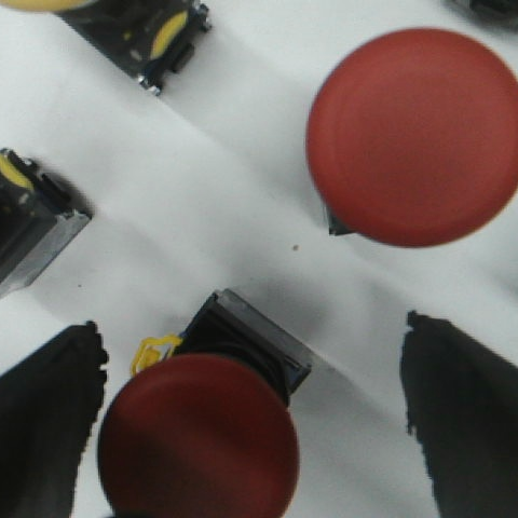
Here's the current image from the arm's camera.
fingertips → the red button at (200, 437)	0.8 inches.
